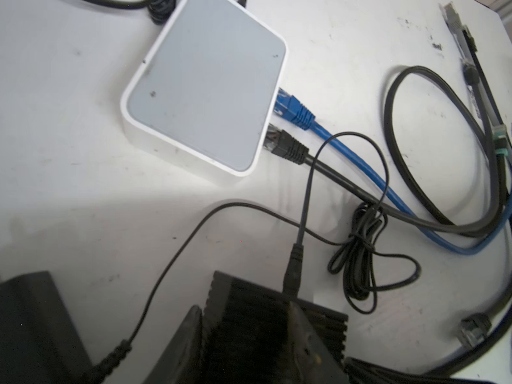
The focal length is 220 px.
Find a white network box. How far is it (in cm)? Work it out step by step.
Location: (206, 88)
Endpoints: (145, 55), (271, 113)
Size in pixels = sqrt((271 - 145)^2 + (113 - 55)^2) = 139 px
Actual size: about 7.0 cm
Distance from the camera = focal length * actual size / size in pixels = 220 * 7.0 / 139 = 11.1 cm
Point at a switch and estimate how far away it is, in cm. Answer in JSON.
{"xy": [273, 313], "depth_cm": 9.2}
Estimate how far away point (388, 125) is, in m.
0.20
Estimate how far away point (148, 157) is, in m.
0.12
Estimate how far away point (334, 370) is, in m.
0.06
